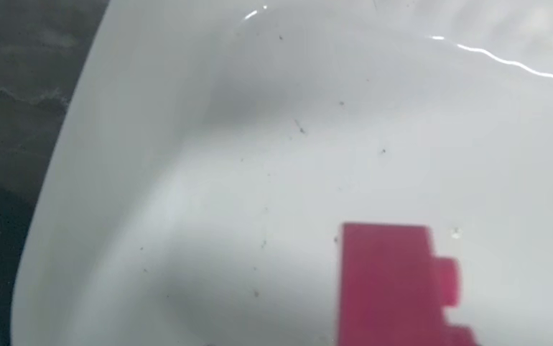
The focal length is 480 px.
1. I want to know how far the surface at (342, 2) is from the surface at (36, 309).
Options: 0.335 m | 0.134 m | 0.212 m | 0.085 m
0.134 m
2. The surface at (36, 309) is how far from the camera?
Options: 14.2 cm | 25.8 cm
14.2 cm
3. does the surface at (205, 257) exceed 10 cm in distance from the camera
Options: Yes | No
Yes
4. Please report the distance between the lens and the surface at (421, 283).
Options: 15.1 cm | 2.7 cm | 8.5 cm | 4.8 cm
8.5 cm
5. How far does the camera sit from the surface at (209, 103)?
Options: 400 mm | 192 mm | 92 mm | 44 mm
192 mm
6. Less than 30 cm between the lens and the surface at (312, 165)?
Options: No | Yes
Yes
